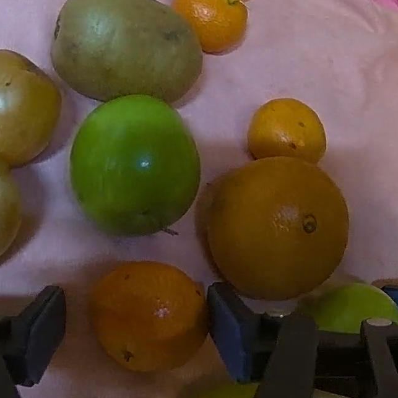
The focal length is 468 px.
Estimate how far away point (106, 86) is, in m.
0.191
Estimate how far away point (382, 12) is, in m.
0.329
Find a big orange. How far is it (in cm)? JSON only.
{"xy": [279, 224], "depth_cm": 16.2}
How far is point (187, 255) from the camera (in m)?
0.192
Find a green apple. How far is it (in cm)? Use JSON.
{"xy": [134, 164], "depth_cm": 16.1}
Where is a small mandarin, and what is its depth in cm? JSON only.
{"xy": [149, 315], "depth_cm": 14.3}
